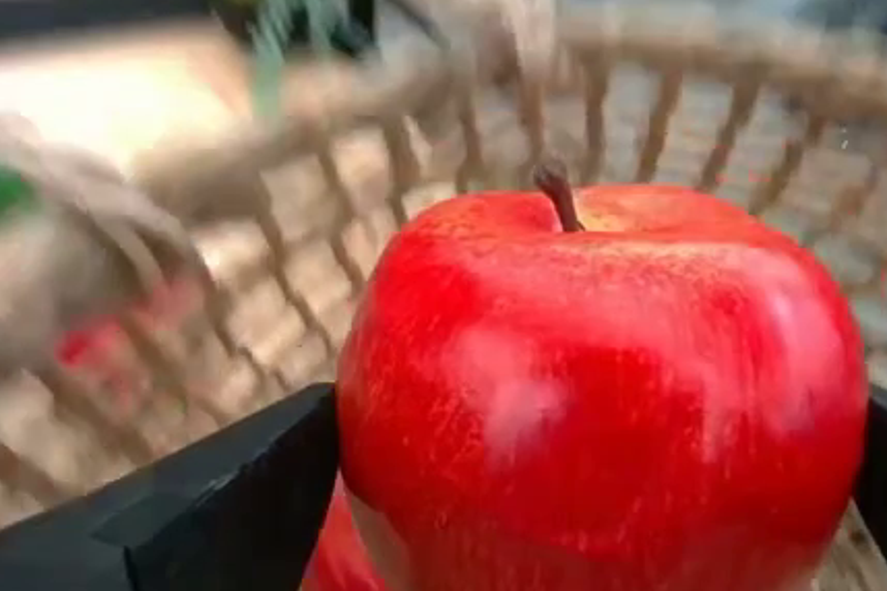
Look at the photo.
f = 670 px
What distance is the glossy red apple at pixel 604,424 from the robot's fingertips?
3.7 centimetres
